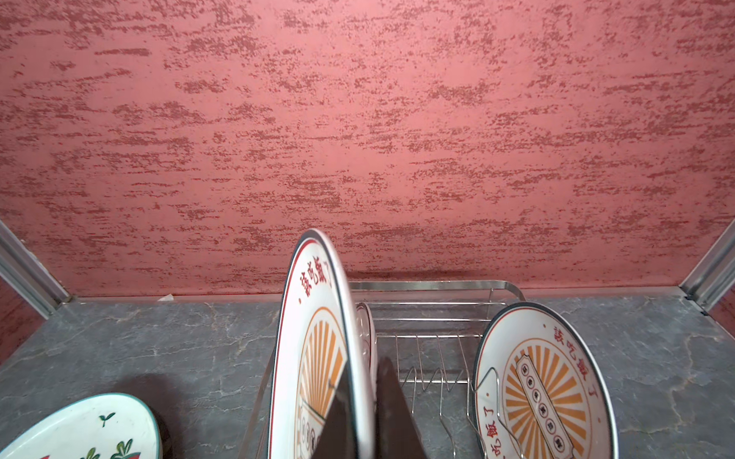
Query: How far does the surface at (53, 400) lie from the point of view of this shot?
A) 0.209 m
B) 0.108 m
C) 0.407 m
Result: C)
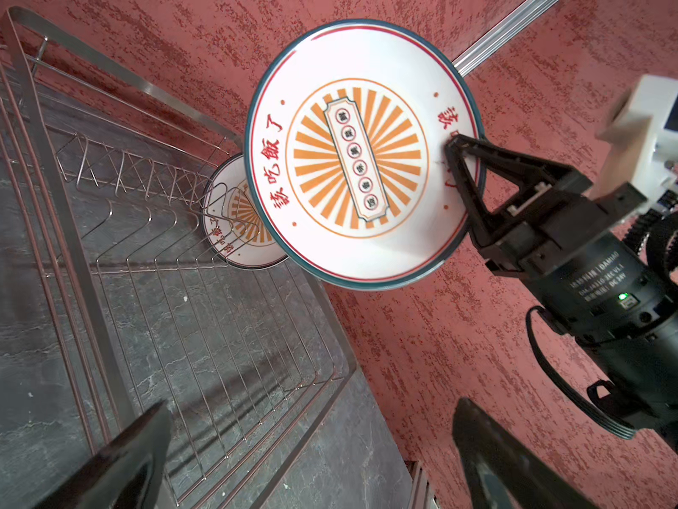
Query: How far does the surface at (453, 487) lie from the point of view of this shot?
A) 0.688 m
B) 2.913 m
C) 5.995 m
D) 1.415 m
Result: A)
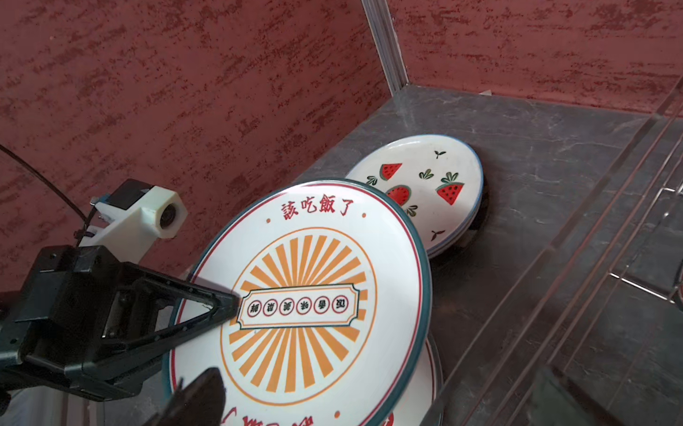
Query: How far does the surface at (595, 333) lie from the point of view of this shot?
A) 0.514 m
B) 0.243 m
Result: B)
